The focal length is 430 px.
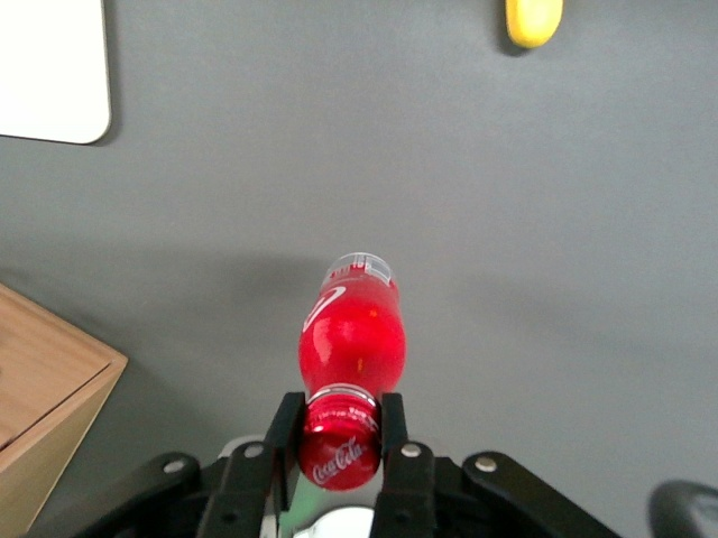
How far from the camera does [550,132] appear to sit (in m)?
0.472

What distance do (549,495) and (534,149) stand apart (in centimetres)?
45.3

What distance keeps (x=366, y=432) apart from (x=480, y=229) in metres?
0.409

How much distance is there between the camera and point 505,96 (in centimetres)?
46.1

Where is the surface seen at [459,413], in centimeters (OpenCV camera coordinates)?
(12.7, 19.3, 57.7)

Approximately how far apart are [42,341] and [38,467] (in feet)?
0.456

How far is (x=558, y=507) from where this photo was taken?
0.282 ft

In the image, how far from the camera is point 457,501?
0.097 metres

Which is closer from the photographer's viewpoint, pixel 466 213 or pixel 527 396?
pixel 466 213

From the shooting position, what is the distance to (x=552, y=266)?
51.7cm

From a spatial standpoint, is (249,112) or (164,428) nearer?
(249,112)

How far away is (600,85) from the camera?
457mm

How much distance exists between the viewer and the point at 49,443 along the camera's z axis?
1.477 ft

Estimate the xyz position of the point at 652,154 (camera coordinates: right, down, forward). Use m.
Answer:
(0.321, -0.129, 0.478)

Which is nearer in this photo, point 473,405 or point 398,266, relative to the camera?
point 398,266

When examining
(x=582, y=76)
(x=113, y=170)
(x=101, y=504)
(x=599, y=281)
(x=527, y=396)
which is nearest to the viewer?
(x=101, y=504)

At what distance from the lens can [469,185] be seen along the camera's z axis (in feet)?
1.605

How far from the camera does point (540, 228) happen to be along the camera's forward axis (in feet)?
1.651

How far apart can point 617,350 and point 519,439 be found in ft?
0.578

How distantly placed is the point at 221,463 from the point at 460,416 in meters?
0.521

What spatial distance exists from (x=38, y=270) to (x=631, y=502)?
861 millimetres

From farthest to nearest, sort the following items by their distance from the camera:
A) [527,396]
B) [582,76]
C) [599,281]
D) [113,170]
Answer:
[527,396]
[599,281]
[113,170]
[582,76]

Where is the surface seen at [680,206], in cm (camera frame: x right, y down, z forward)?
(36.6, -7.3, 49.5)
